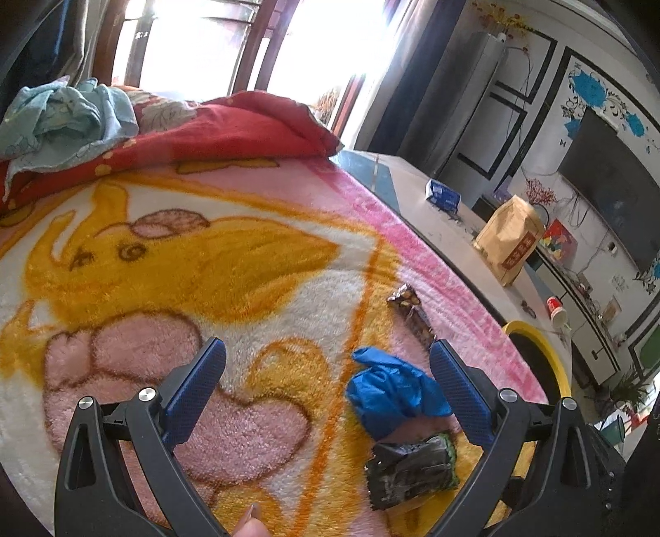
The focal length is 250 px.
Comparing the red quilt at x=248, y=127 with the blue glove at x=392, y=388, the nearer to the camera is the blue glove.
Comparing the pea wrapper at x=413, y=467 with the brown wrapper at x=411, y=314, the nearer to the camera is the pea wrapper.
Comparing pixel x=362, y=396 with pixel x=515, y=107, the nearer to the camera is pixel x=362, y=396.
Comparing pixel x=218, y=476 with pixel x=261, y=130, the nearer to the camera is pixel x=218, y=476.
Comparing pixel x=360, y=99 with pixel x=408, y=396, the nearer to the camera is pixel x=408, y=396.
